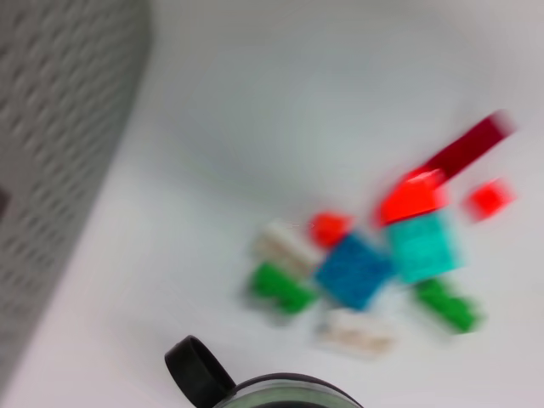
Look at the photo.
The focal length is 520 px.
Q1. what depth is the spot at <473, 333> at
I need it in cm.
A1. Approx. 26.6cm

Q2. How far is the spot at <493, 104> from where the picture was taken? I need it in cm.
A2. Approx. 29.8cm

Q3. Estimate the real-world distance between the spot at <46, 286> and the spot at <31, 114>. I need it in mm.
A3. Approx. 92mm

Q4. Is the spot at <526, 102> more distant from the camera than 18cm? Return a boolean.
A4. True

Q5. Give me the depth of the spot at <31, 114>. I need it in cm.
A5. Approx. 16.1cm

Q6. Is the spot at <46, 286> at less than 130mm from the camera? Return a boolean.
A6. False

